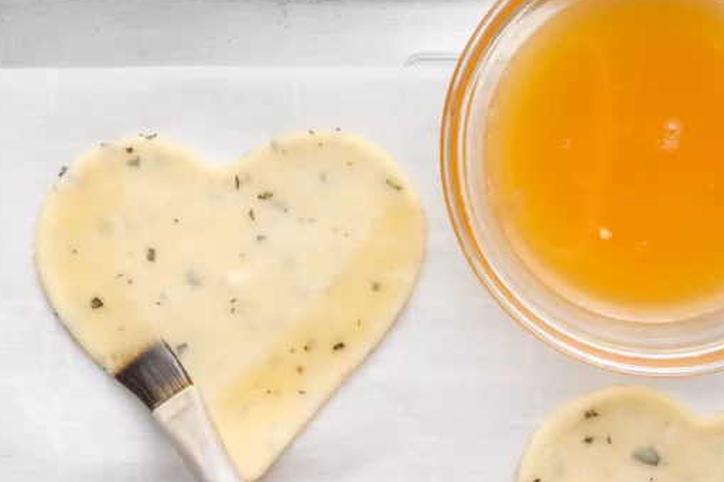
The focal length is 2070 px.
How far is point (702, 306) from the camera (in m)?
0.474
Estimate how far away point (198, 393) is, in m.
0.472
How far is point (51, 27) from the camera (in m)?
0.496
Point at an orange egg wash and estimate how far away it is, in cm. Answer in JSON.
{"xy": [649, 150], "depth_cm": 46.5}
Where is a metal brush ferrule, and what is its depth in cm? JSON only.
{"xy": [204, 453], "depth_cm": 46.9}
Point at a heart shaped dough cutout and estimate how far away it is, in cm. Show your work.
Pixel: (236, 269)
Edge pixels: (36, 248), (410, 289)
Size in the image = √((410 - 36)² + (289 - 248)²) = 376 px
Real size ≈ 8.7 cm
Distance = focal length · real size / size in the image = 2070 · 8.7 / 376 = 47.9 cm
